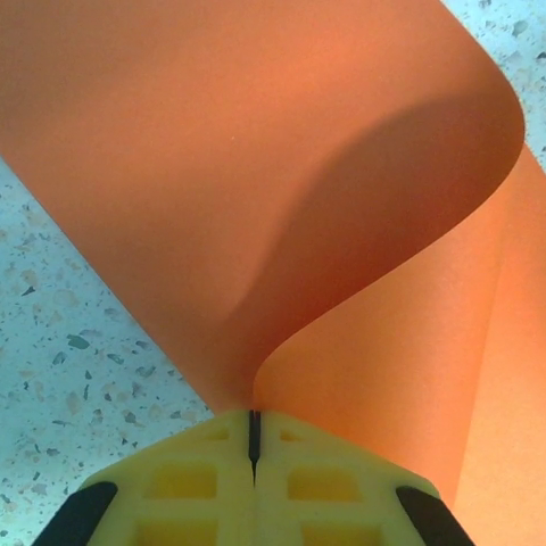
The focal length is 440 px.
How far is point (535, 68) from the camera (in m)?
0.099
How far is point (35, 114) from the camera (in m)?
0.096
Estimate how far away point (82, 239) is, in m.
0.099
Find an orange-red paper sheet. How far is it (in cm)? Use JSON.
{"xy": [302, 184], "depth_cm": 9.9}
